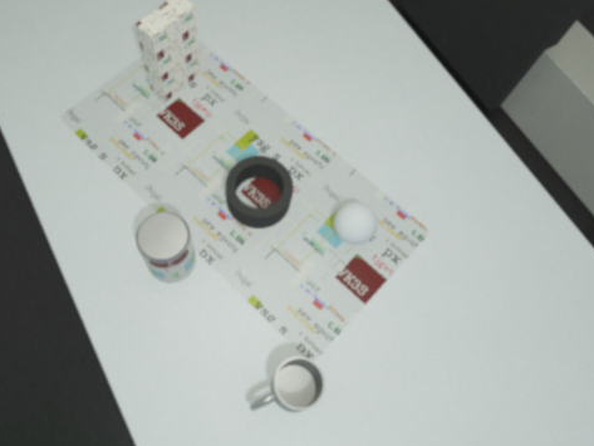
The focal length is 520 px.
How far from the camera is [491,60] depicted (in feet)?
6.27

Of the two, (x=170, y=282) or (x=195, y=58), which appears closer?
(x=170, y=282)

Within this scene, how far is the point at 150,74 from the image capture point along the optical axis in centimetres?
85.9

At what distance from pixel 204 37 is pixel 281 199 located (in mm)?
381

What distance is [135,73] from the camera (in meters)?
0.92

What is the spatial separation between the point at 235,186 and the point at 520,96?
1.49 m

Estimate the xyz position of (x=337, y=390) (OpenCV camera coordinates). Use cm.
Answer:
(5.6, 23.6, 75.5)

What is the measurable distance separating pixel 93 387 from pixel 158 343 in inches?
36.50

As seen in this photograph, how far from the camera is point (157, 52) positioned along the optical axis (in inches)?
30.89

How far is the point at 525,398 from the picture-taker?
0.78 metres

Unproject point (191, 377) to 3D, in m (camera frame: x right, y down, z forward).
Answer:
(-0.150, 0.219, 0.739)

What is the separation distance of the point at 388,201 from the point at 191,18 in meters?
0.43

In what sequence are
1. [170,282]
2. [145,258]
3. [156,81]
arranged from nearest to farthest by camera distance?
[145,258]
[170,282]
[156,81]

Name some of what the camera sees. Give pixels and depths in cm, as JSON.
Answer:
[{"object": "mug", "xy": [294, 386], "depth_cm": 74.6}, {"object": "ball", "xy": [356, 223], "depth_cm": 78.4}, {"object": "box", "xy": [170, 47], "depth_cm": 80.2}, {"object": "can", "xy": [166, 246], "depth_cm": 69.1}]

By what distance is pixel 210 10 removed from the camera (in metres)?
0.99

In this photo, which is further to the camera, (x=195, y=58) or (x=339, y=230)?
(x=195, y=58)

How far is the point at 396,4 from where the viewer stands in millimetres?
2201

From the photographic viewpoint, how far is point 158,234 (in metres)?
0.70
